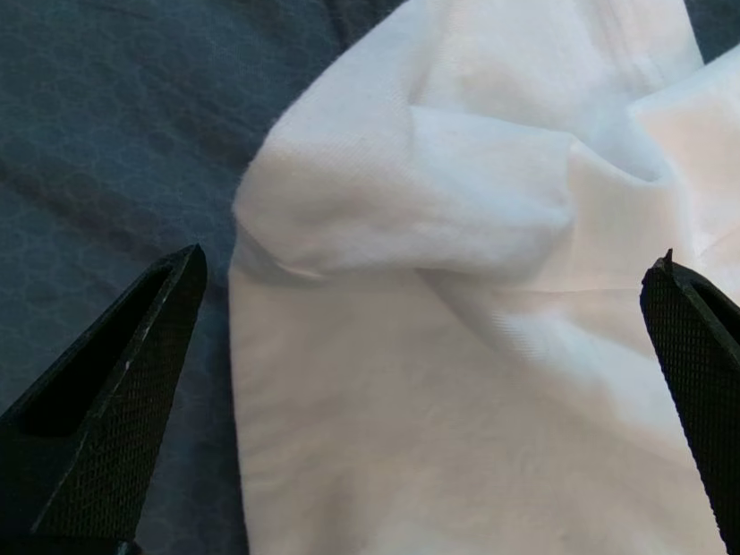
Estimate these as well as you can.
In this image, is the spot at x=477, y=75 over 0.3 meters away from the camera? Yes or no?
no
Say which is nearer to the lens: the spot at x=274, y=238 or the rumpled strap located at x=432, y=318.
the spot at x=274, y=238
Range to the spot at x=131, y=14?
approximately 0.149 meters
Is the spot at x=579, y=95 nearer the camera than the spot at x=721, y=4, or is it the reverse?
the spot at x=579, y=95
